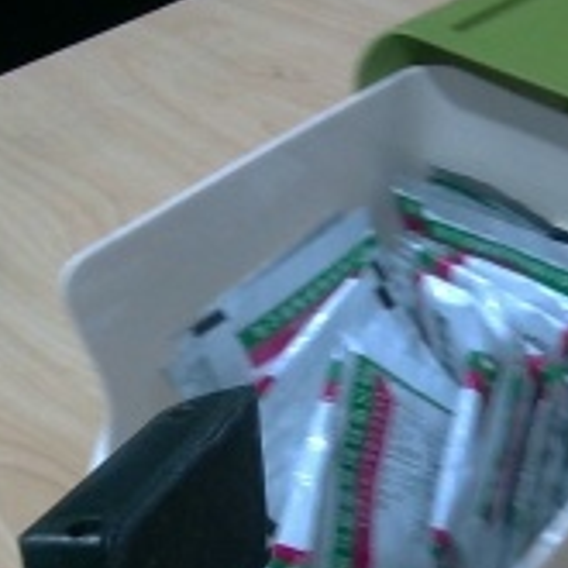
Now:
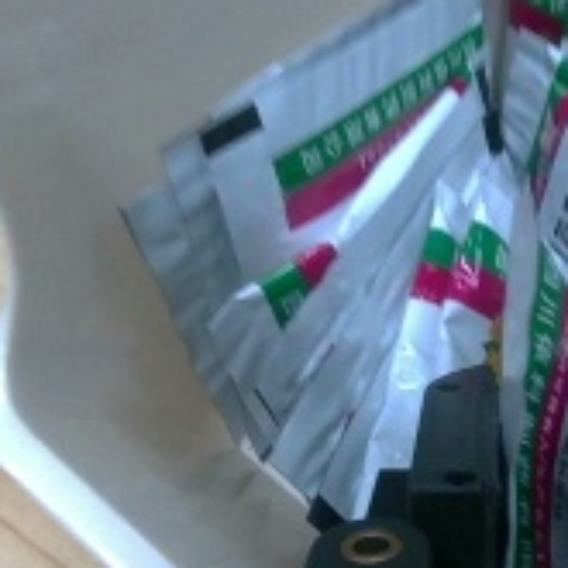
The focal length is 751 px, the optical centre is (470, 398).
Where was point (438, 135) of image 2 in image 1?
[342, 305]
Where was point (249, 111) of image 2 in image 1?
[217, 313]
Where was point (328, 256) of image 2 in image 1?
[270, 382]
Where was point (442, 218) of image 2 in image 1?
[340, 352]
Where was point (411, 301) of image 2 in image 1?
[320, 402]
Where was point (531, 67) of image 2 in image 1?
[405, 255]
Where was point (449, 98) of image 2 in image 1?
[350, 282]
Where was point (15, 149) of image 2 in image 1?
[104, 347]
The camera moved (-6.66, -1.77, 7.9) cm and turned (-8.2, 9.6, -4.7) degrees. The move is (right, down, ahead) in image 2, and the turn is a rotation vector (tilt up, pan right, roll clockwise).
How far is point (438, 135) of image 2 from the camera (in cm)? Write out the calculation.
In image 1: (342, 305)
Lens distortion: small
Corrected for the turn = (342, 305) rotated by (8.2, -9.6, 4.7) degrees = (215, 170)
Shift in x = 215 - 438 = -223 px
Pixels from centre = 215 - 470 = -255 px
Depth = (focal length · move right - pixels from centre · move ahead) / shift = (751 · (-6.66) - (-255) · 7.9) / (-223) = (-5001.66 - (-2014.5)) / (-223) = -2987.16 / (-223) = 13.4 cm
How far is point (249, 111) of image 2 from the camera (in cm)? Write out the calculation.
In image 1: (217, 313)
Lens distortion: small
Corrected for the turn = (217, 313) rotated by (8.2, -9.6, 4.7) degrees = (70, 162)
Shift in x = 70 - 249 = -179 px
Pixels from centre = 70 - 470 = -400 px
Depth = (focal length · move right - pixels from centre · move ahead) / shift = (751 · (-6.66) - (-400) · 7.9) / (-179) = (-5001.66 - (-3160)) / (-179) = -1841.66 / (-179) = 10.3 cm
